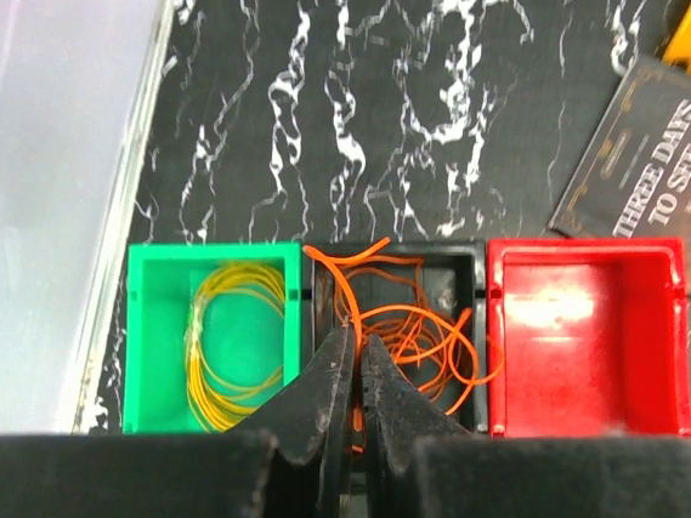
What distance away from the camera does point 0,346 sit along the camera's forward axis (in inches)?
15.60

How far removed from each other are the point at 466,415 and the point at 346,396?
0.272 m

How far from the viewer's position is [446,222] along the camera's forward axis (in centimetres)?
41.6

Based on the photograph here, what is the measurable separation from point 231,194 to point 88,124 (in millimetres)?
132

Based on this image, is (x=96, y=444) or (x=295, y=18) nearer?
(x=96, y=444)

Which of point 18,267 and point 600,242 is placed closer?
point 600,242

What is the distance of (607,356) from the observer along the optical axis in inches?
15.10

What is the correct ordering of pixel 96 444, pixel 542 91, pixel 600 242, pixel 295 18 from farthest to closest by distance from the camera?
1. pixel 295 18
2. pixel 542 91
3. pixel 600 242
4. pixel 96 444

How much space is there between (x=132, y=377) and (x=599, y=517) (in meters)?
0.369

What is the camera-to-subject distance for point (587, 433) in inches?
15.00

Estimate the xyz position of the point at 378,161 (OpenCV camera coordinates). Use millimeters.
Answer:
(27, -79, 429)

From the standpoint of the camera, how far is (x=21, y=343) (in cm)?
41.6

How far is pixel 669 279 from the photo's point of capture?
31.4 cm

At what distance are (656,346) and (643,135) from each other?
0.163m

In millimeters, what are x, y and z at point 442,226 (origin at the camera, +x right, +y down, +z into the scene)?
(78, -26, 416)

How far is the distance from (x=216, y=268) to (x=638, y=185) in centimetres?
32.9

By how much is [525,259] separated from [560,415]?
0.426 ft

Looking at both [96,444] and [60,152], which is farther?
[60,152]

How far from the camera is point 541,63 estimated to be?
41.8 centimetres

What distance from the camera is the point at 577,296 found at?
0.391 meters

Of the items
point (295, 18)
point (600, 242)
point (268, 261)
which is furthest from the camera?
point (295, 18)

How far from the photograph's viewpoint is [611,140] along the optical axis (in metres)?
0.393

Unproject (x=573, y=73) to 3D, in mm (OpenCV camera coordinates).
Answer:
(182, -148, 413)
